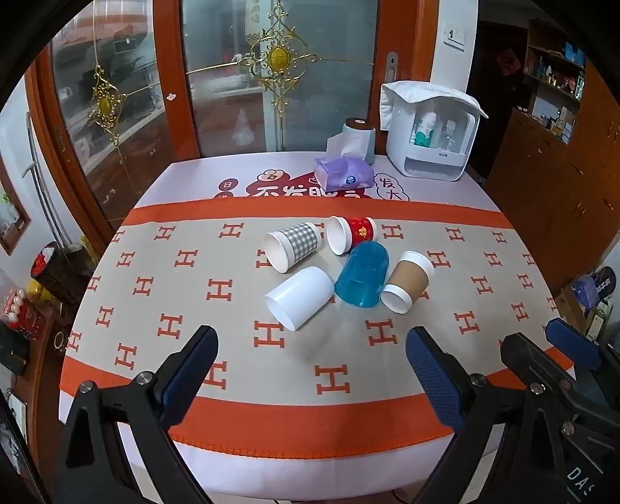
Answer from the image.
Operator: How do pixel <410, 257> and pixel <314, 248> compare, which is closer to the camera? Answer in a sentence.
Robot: Pixel <410, 257> is closer to the camera.
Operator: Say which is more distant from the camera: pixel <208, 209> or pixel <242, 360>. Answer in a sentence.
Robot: Pixel <208, 209> is the more distant one.
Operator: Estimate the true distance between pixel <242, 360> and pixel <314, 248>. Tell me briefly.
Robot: Roughly 0.223 metres in a straight line.
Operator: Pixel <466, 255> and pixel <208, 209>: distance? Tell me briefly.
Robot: About 0.613 metres, straight-line.
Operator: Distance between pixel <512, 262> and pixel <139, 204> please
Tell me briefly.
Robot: 1.042 metres or so.
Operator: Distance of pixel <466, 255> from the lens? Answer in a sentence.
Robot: It's 0.453 metres away.
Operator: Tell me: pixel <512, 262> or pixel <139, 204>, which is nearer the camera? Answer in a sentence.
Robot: Pixel <512, 262> is closer.
